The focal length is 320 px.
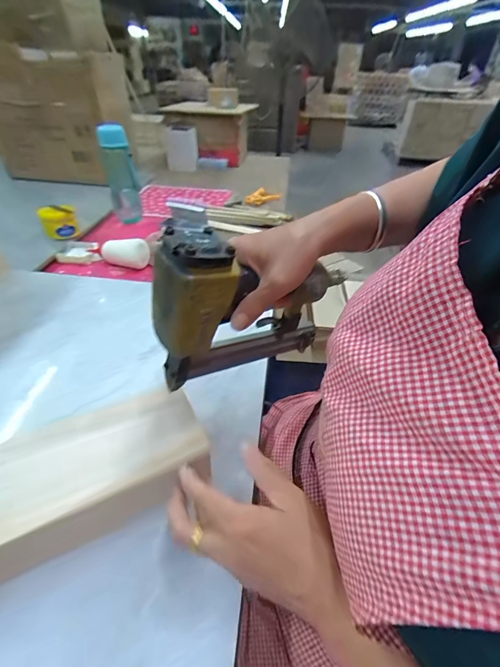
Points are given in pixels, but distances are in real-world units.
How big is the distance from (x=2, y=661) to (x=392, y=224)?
498 millimetres

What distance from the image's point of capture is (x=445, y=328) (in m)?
0.17

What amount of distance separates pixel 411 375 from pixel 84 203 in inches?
48.30

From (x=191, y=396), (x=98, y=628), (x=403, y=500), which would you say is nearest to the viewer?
(x=403, y=500)

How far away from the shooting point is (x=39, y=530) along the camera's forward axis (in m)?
0.26

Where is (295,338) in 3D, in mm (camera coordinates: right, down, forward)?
(59, 7, 427)

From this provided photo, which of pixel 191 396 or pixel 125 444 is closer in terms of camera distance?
pixel 125 444

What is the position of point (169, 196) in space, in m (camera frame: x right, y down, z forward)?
(-0.279, -0.475, 1.130)

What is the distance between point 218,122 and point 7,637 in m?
1.65

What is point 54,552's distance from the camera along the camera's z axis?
0.956 feet

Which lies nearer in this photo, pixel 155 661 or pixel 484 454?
pixel 484 454

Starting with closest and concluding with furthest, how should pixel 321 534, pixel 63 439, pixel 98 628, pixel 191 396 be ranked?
pixel 321 534 < pixel 98 628 < pixel 63 439 < pixel 191 396

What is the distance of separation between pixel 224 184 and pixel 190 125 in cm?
26.3

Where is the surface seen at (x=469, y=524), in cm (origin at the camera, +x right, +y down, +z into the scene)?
(9.1, 7.9, 13.4)

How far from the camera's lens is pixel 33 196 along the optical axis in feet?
3.76

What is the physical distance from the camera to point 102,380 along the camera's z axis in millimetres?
466

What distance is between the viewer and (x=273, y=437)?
1.381 feet

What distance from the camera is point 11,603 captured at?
0.27 meters

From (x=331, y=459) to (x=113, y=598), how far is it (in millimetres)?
232

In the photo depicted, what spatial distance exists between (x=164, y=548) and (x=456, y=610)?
254mm

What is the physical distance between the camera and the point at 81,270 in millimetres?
750

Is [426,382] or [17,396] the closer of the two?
[426,382]

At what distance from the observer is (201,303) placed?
26.2cm
